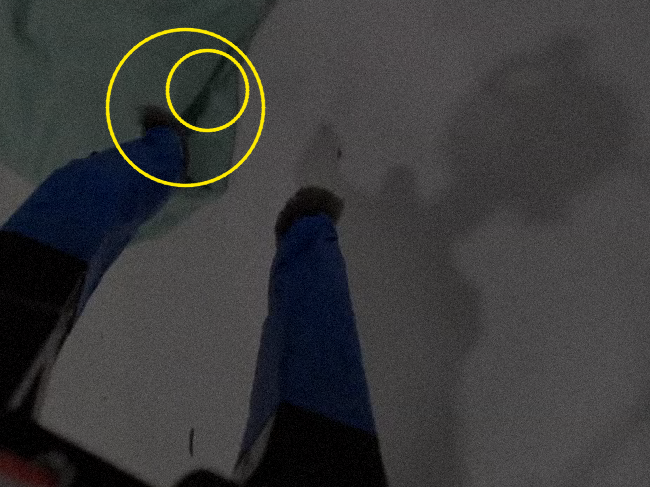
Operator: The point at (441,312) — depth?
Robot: 0.287 m or so.
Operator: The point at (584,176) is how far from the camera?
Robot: Looks like 0.254 m.
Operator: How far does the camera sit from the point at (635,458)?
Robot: The depth is 0.260 m.
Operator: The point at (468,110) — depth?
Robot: Approximately 0.270 m.
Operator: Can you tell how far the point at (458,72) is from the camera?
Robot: Maybe 0.269 m.
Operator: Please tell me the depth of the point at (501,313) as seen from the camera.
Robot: 0.275 m, roughly.
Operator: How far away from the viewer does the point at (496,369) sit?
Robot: About 0.280 m.
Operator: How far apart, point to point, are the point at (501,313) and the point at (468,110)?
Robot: Around 0.080 m, point to point.
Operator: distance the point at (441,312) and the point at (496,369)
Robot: Approximately 0.031 m.
